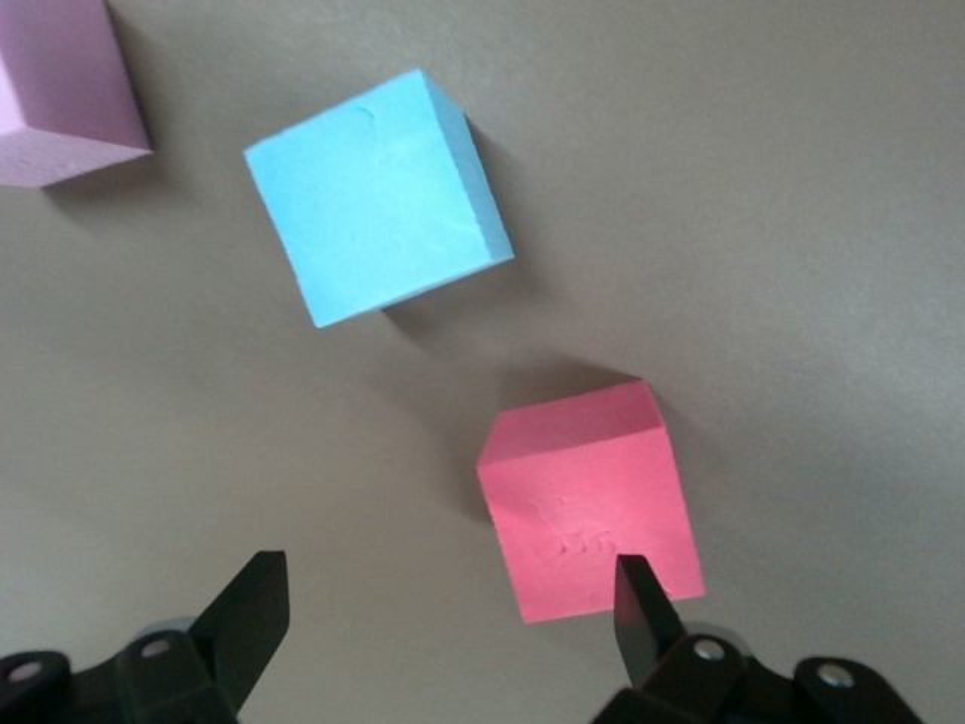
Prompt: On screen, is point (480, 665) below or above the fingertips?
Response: below

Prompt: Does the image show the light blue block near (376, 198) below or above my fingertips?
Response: above

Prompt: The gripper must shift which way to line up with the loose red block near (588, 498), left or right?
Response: right

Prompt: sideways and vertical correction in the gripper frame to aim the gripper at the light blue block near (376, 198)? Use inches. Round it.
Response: left 1; up 4

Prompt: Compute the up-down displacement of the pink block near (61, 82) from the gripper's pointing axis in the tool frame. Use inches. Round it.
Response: up 6

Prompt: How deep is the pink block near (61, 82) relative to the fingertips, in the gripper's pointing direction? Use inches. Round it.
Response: 2

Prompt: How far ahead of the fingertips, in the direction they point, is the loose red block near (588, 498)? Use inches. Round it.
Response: 1

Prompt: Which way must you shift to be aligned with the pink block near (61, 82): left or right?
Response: left

